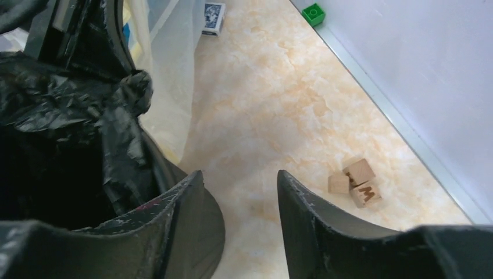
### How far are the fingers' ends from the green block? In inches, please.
17.5

